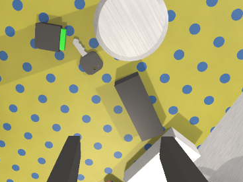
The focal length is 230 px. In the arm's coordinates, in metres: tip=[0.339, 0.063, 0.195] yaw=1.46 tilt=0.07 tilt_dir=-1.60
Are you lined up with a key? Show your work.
Key: pixel (88, 59)
Going straight down, the gripper lands at: (122, 74)
Error right in the picture ≈ -0.044 m
Error up in the picture ≈ 0.019 m
Picture right, in the arm's axes = (cos(yaw), sin(yaw)) = (cos(1.46), sin(1.46)) = (0.111, 0.994)
Picture up, in the arm's axes = (-sin(yaw), cos(yaw)) = (-0.994, 0.111)
Move = error right × picture right + error up × picture up = -0.044 × (0.111, 0.994) + 0.019 × (-0.994, 0.111) = (-0.024, -0.042) m
New position = tip + move = (0.339, 0.063) + (-0.024, -0.042) = (0.315, 0.021) m
Distance to move = √((-0.024)² + (-0.042)²) = 0.048 m
Lined up (within 0.02 m)? 0.048 ≥ 0.02, so no
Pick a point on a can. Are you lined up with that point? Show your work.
Can: pixel (131, 21)
Going straight down, the gripper lands at: (122, 74)
Error right in the picture ≈ 0.004 m
Error up in the picture ≈ 0.073 m
Picture right, in the arm's axes = (cos(yaw), sin(yaw)) = (cos(1.46), sin(1.46)) = (0.111, 0.994)
Picture up, in the arm's axes = (-sin(yaw), cos(yaw)) = (-0.994, 0.111)
Move = error right × picture right + error up × picture up = 0.004 × (0.111, 0.994) + 0.073 × (-0.994, 0.111) = (-0.072, 0.012) m
New position = tip + move = (0.339, 0.063) + (-0.072, 0.012) = (0.267, 0.075) m
Distance to move = √((-0.072)² + 0.012²) = 0.073 m
Lined up (within 0.02 m)? 0.073 ≥ 0.02, so no
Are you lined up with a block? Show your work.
Block: pixel (139, 106)
Going straight down, the gripper lands at: (122, 74)
Error right in the picture ≈ 0.024 m
Error up in the picture ≈ -0.039 m
Picture right, in the arm's axes = (cos(yaw), sin(yaw)) = (cos(1.46), sin(1.46)) = (0.111, 0.994)
Picture up, in the arm's axes = (-sin(yaw), cos(yaw)) = (-0.994, 0.111)
Move = error right × picture right + error up × picture up = 0.024 × (0.111, 0.994) + (-0.039) × (-0.994, 0.111) = (0.041, 0.020) m
New position = tip + move = (0.339, 0.063) + (0.041, 0.020) = (0.380, 0.083) m
Distance to move = √(0.041² + 0.020²) = 0.046 m
Lined up (within 0.02 m)? 0.046 ≥ 0.02, so no
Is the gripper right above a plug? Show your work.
Plug: pixel (49, 37)
Going straight down, the gripper lands at: (122, 74)
Error right in the picture ≈ -0.093 m
Error up in the picture ≈ 0.048 m
Picture right, in the arm's axes = (cos(yaw), sin(yaw)) = (cos(1.46), sin(1.46)) = (0.111, 0.994)
Picture up, in the arm's axes = (-sin(yaw), cos(yaw)) = (-0.994, 0.111)
Move = error right × picture right + error up × picture up = -0.093 × (0.111, 0.994) + 0.048 × (-0.994, 0.111) = (-0.058, -0.087) m
New position = tip + move = (0.339, 0.063) + (-0.058, -0.087) = (0.281, -0.024) m
Distance to move = √((-0.058)² + (-0.087)²) = 0.105 m
Lined up (within 0.02 m)? 0.105 ≥ 0.02, so no
